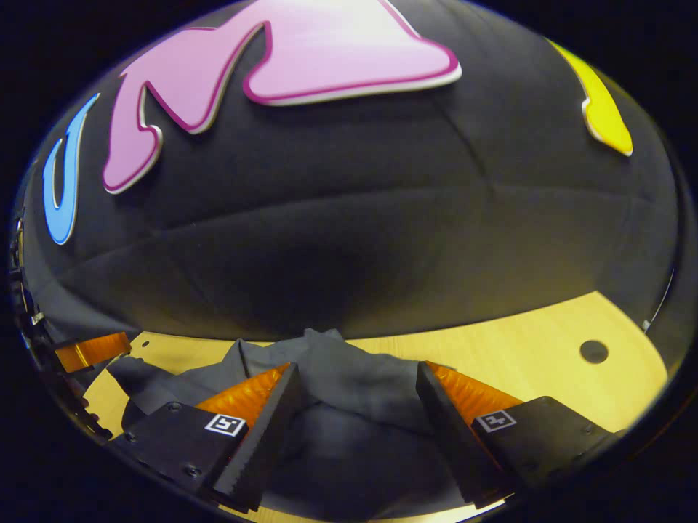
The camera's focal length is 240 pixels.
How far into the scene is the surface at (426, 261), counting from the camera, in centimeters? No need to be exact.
Approximately 23cm.

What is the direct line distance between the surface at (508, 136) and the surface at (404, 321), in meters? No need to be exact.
Approximately 0.28m.

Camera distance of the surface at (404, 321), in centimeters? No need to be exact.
Approximately 30cm.

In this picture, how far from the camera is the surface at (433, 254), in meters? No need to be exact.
Approximately 0.22m.

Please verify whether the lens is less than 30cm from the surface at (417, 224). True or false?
True.

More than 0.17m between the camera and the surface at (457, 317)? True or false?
True.

